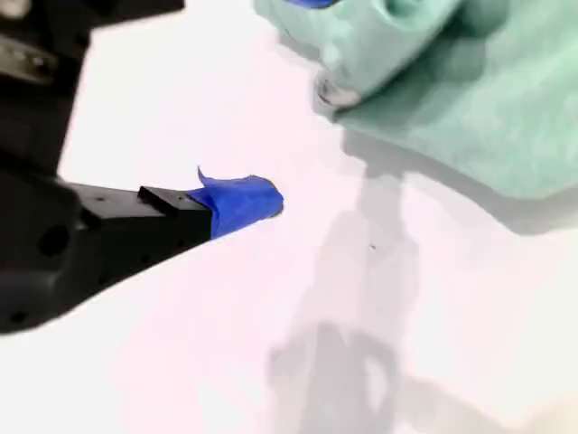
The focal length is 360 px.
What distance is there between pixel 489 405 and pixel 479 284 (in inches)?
1.37

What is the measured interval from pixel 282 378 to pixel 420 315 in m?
0.06

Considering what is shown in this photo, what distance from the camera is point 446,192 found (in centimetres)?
12.1

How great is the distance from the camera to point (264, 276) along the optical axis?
155 millimetres

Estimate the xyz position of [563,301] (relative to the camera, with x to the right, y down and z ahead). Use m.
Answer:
(0.074, 0.022, 0.096)

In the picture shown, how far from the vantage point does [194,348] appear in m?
0.17

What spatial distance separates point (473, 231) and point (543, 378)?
0.146ft

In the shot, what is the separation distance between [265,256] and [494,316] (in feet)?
0.29

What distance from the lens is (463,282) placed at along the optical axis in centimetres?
11.1

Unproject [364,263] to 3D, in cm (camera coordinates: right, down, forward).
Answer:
(2.7, 1.5, 13.3)

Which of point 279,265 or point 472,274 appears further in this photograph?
point 279,265

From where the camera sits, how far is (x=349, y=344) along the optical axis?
0.425 feet

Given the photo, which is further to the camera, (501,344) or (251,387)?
(251,387)

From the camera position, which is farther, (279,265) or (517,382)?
(279,265)

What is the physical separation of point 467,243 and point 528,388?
0.142 ft

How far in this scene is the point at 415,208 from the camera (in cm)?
12.6

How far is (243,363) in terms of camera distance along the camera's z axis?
0.503ft

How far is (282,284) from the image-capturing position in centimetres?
14.9

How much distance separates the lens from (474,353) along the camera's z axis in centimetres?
10.6

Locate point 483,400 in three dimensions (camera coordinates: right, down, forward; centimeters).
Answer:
(5.6, 5.3, 10.3)
